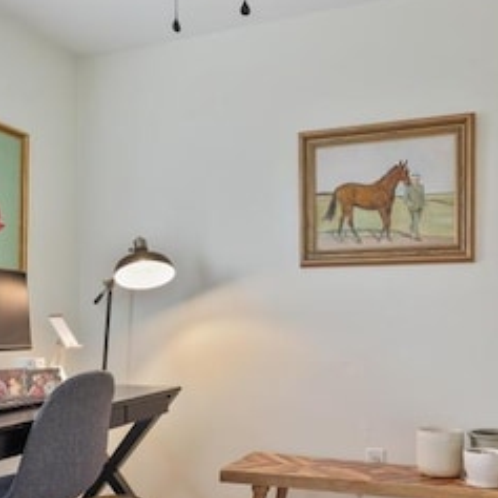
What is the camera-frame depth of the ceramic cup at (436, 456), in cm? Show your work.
Edge pixels: (439, 427), (439, 479)
Physical size parallel to the image plane ≈ 20.2 cm
Apparent size = 479 - 427 = 52 px
Focal length ≈ 630 px
Distance = focal length · physical size / apparent size = 630 · 20.2 / 52 = 244.7 cm
